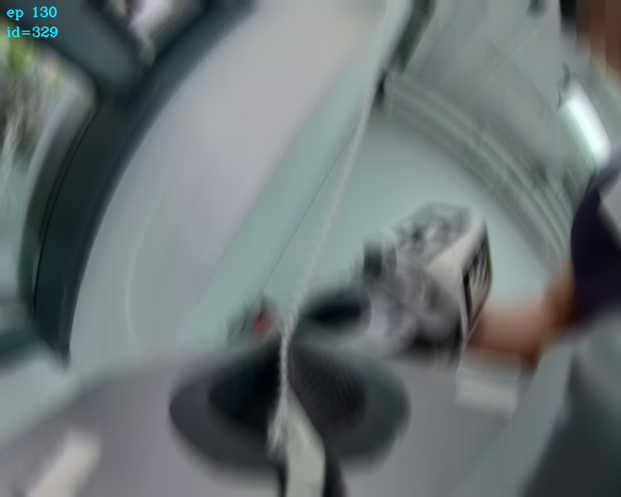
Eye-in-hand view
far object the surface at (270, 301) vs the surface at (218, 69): the surface at (270, 301)
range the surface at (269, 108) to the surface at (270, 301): 152.2 centimeters
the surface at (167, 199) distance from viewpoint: 22.1 centimeters
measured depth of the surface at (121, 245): 22.2 centimeters
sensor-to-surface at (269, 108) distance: 22.0 centimeters
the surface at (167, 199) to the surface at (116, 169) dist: 11.7 centimeters
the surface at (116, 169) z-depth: 20.0 centimeters
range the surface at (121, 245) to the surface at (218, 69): 32.1 centimeters
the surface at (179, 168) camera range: 22.0 centimeters
